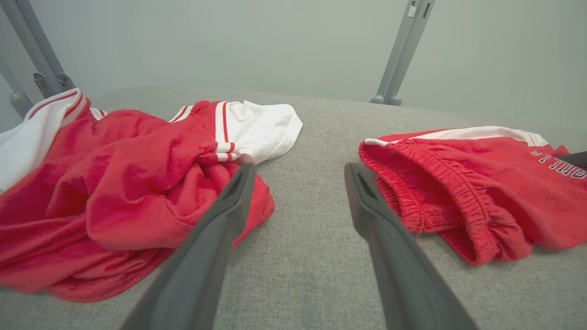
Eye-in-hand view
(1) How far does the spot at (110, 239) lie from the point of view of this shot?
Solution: 117 mm or so.
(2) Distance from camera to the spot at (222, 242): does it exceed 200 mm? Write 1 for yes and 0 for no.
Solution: 0
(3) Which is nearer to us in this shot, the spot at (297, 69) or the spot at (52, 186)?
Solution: Looks like the spot at (52, 186).
